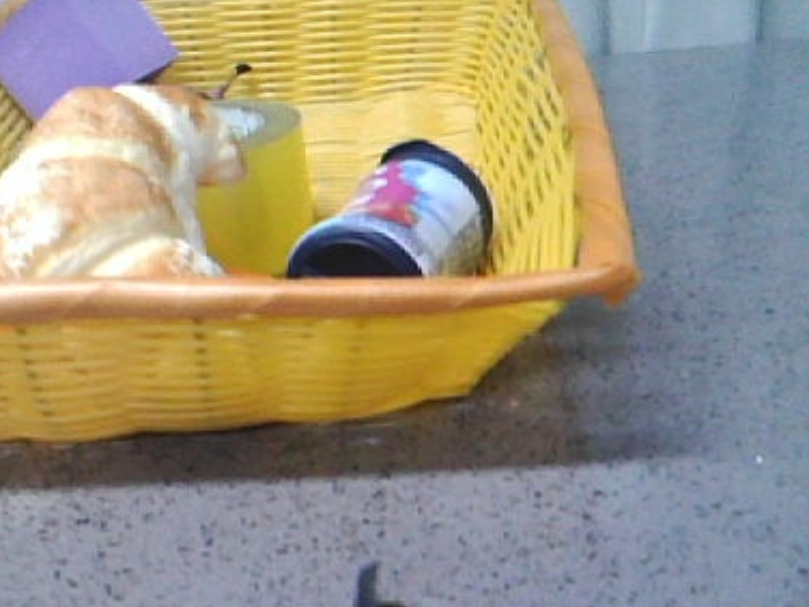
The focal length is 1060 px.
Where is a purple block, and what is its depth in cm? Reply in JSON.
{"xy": [84, 31], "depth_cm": 51.3}
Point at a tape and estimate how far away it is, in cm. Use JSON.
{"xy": [261, 214], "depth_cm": 38.3}
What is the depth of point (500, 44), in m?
0.52
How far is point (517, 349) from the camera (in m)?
0.35
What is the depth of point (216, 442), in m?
0.32
